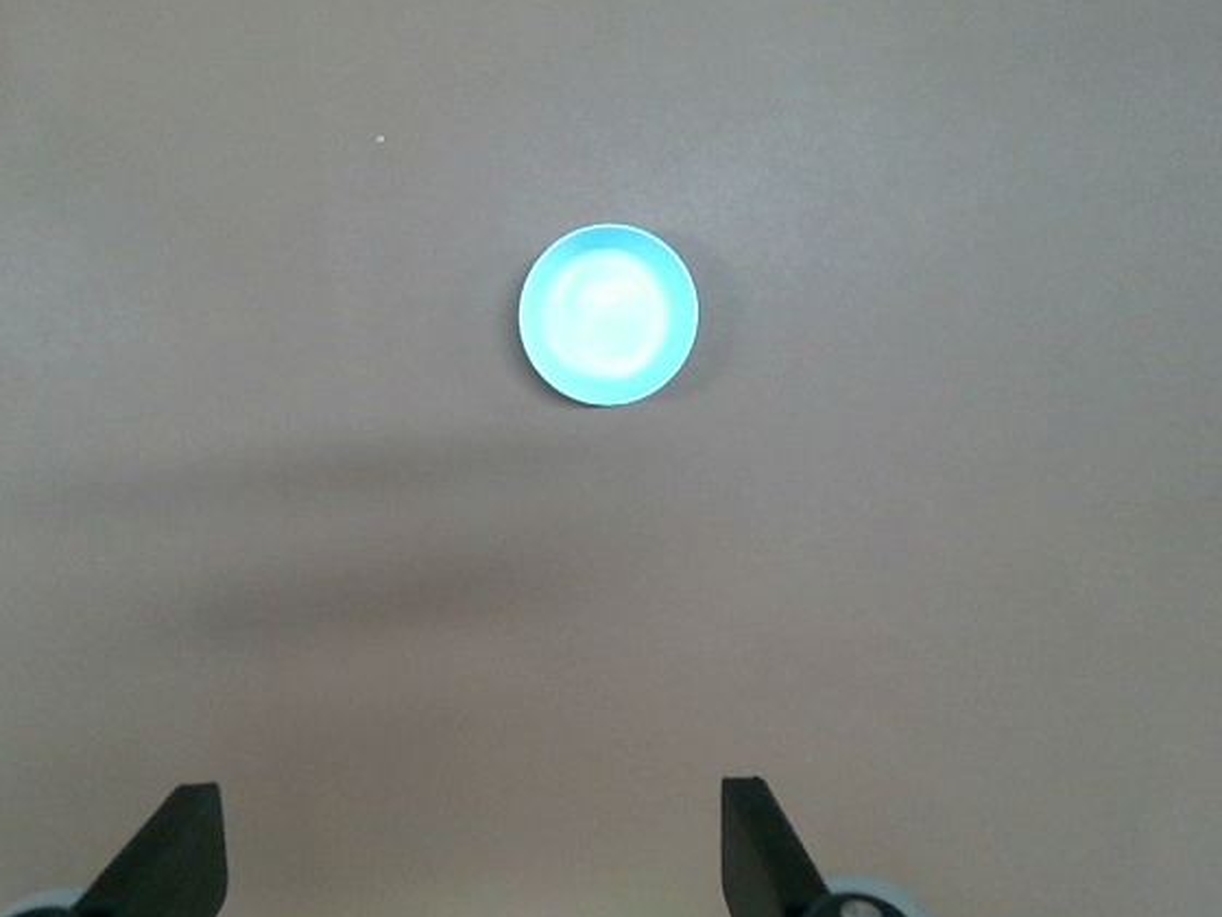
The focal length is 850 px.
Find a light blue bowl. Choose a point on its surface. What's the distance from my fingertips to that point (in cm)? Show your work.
Where the fingertips would meet: at (473, 793), depth ≈ 16.4 cm
Light blue bowl: at (607, 302), depth ≈ 60.2 cm
Forward = object depth - fingertip depth = 60.2 - 16.4 = 43.8 cm
Right of the fingertips ≈ 6.7 cm
Down from the fingertips ≈ -19.1 cm
Total distance = sqrt(forward^2 + right^2 + down^2) = sqrt(43.8^2 + 6.7^2 + (-19.1)^2) = 48.3 cm
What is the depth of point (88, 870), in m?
0.719
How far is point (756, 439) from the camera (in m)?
0.619
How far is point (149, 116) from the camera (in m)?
0.591
